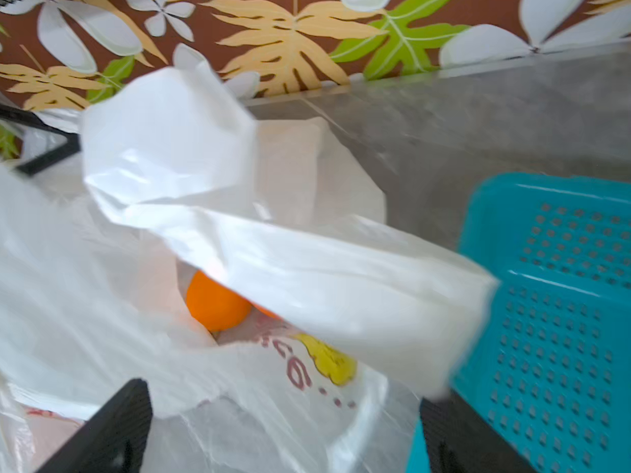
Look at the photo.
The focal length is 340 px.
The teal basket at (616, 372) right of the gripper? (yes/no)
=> yes
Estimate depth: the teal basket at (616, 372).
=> roughly 27.4 cm
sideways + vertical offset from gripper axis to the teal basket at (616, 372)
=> right 26.5 cm, down 14.8 cm
